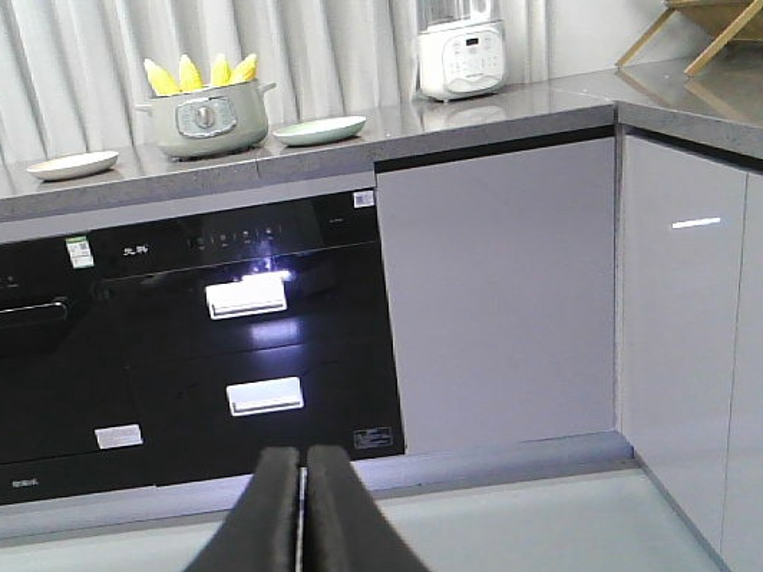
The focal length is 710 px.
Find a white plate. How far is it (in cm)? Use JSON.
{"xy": [85, 164], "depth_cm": 149.4}
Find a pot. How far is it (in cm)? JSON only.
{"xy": [210, 121], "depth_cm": 143.2}
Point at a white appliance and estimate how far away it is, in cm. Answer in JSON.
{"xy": [462, 32], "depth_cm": 168.5}
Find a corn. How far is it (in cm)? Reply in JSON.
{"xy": [162, 82], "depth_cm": 153.2}
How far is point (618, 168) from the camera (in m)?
1.372
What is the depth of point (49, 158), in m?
2.021
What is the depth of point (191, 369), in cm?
156.0
